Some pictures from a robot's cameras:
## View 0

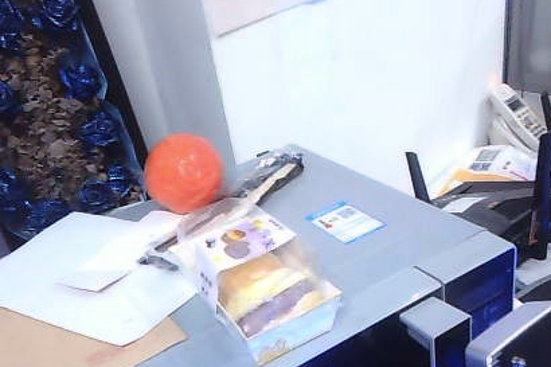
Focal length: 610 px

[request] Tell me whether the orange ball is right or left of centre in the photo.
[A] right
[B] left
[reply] B
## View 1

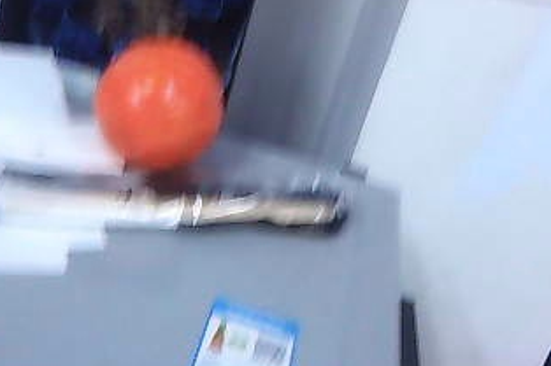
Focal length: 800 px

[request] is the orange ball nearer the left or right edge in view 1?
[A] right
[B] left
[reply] B
